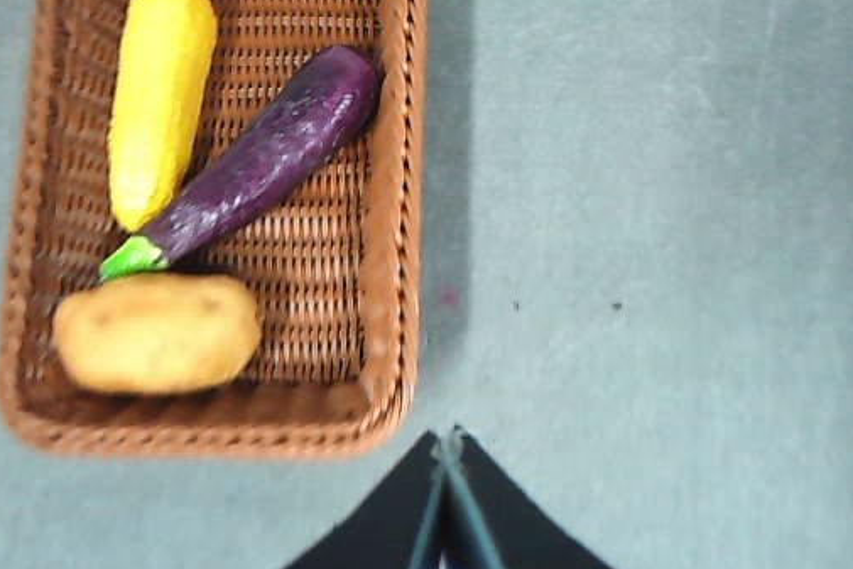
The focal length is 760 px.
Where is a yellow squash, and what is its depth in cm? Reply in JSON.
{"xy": [162, 100], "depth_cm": 37.8}
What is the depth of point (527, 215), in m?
0.41
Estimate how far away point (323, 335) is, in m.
0.40
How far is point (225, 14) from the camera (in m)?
0.42
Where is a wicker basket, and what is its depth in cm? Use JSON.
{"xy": [382, 152], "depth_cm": 38.0}
